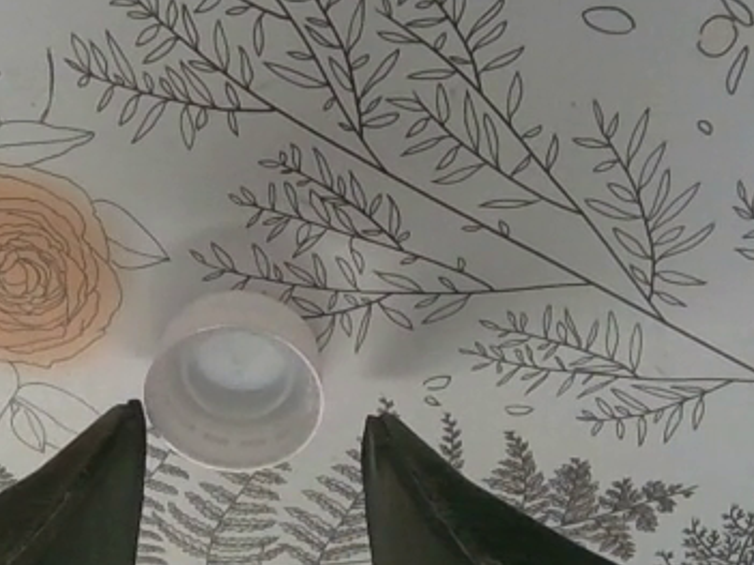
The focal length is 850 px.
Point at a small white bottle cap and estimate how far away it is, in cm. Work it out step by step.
Pixel: (230, 389)
Edge pixels: (234, 293), (234, 469)
Size in the image = 469 - 293 = 176 px
Actual size: about 3.3 cm
Depth = focal length * actual size / size in the image = 850 * 3.3 / 176 = 15.9 cm
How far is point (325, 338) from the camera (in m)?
0.155
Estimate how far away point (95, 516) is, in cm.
10.2
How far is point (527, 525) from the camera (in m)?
0.093
